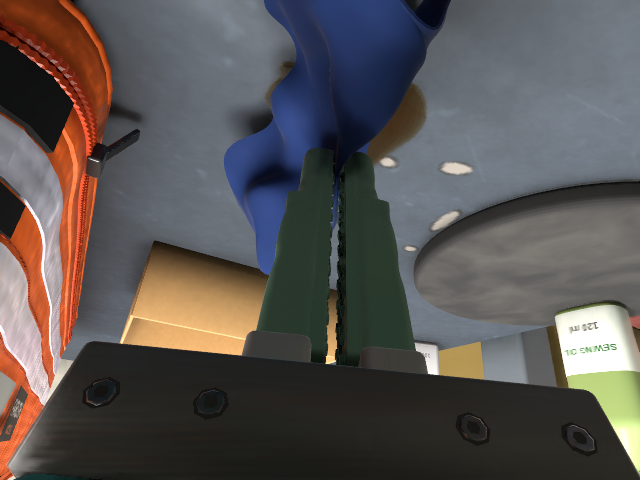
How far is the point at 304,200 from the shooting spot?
0.408 ft

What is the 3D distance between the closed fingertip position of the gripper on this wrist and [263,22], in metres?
0.070

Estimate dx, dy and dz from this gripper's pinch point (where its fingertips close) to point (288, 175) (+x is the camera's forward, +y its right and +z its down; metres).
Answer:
(0.022, -0.021, -0.001)

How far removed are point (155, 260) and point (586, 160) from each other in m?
0.324

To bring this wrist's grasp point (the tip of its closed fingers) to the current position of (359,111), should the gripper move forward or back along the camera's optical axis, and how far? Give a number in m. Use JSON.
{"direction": "back", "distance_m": 0.046}

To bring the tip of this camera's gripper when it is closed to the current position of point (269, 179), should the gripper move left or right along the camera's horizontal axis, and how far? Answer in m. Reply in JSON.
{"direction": "left", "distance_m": 0.030}

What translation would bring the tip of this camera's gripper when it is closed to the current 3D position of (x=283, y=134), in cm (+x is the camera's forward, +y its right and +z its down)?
(1.5, -2.3, -1.8)

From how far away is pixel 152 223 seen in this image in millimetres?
335

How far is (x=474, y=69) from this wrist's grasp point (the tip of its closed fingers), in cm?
8.0

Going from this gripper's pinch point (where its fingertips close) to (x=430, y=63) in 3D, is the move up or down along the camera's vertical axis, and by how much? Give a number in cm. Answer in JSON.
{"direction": "up", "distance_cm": 5.0}

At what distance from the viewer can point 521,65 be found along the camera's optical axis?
0.178m

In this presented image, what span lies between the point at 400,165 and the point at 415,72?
0.129 metres

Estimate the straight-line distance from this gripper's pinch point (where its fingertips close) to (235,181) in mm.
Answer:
68

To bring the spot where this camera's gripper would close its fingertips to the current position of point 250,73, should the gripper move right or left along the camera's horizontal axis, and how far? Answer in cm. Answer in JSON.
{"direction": "left", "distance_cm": 4.0}

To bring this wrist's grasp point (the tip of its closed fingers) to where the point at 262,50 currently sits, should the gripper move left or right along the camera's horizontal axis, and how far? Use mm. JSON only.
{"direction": "left", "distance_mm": 33}

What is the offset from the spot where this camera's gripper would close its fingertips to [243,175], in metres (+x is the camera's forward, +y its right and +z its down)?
(0.044, -0.046, -0.004)

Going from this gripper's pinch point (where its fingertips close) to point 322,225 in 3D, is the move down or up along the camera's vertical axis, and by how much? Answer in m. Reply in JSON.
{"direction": "down", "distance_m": 0.025}

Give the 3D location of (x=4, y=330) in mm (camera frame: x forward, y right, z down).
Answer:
(156, -121, 35)

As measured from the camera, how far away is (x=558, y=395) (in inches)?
2.49

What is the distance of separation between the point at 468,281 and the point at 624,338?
134mm
